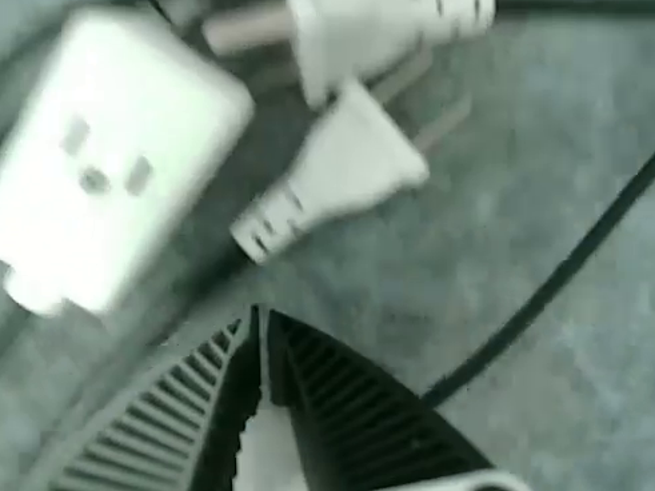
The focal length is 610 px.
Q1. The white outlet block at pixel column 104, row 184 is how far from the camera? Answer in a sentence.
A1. It's about 0.101 m away.

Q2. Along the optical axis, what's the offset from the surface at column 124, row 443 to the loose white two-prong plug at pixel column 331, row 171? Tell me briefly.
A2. Around 0.022 m, I think.

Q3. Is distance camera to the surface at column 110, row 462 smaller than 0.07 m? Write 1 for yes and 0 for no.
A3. 0

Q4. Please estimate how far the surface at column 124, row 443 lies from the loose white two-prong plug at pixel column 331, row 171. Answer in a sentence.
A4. It comes to 0.056 m.

